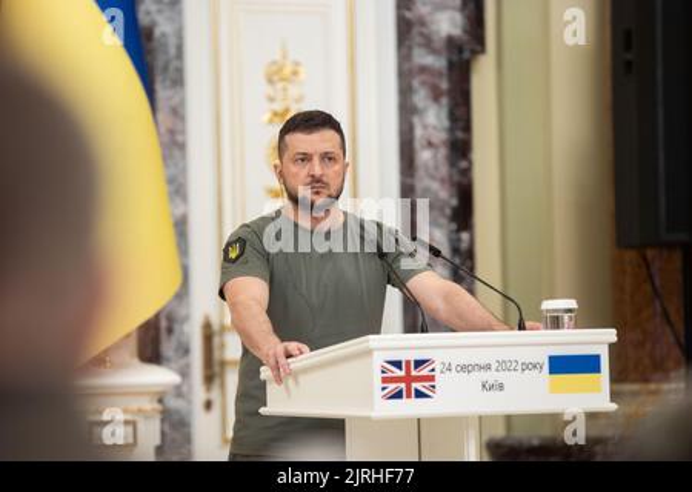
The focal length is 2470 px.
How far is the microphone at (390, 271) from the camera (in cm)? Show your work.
Edges: (363, 222), (426, 332)
True span across the line of sight ≈ 31.8 cm
Apparent span = √((426 - 363)² + (332 - 222)²) = 127 px
Distance from the camera = focal length · true span / apparent span = 2470 · 31.8 / 127 = 618.5 cm
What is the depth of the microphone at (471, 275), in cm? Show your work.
Edges: (421, 240), (526, 329)
True span across the line of sight ≈ 32.7 cm
Apparent span = √((526 - 421)² + (329 - 240)²) = 138 px
Distance from the camera = focal length · true span / apparent span = 2470 · 32.7 / 138 = 585.3 cm
